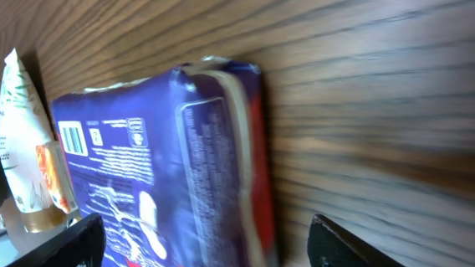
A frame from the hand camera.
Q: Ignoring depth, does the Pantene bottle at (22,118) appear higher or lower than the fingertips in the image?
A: higher
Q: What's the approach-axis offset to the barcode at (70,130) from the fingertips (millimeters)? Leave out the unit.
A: 60
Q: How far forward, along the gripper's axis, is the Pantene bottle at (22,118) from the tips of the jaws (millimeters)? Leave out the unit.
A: 203
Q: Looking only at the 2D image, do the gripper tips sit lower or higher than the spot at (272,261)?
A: higher
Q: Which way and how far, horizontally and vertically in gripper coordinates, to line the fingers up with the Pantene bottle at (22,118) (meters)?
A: 0.20 to the left; 0.04 down
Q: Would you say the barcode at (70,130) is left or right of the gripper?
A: left
